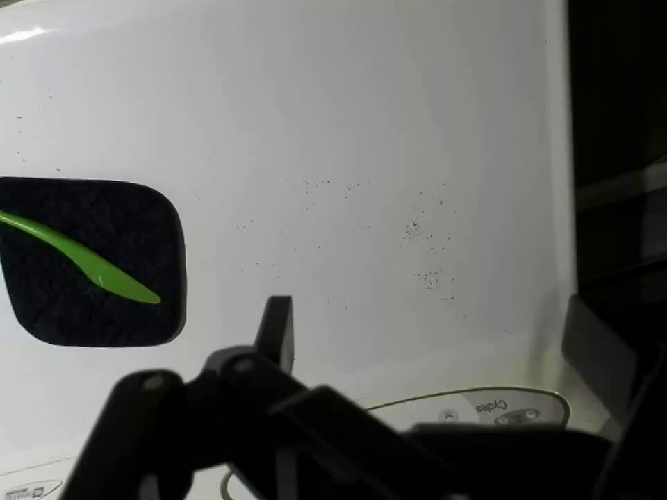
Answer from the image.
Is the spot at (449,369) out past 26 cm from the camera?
Yes

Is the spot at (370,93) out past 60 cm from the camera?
No

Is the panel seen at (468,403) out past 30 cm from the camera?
Yes

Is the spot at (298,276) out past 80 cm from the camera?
No

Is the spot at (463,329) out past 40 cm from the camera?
Yes

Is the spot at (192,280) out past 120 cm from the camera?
No

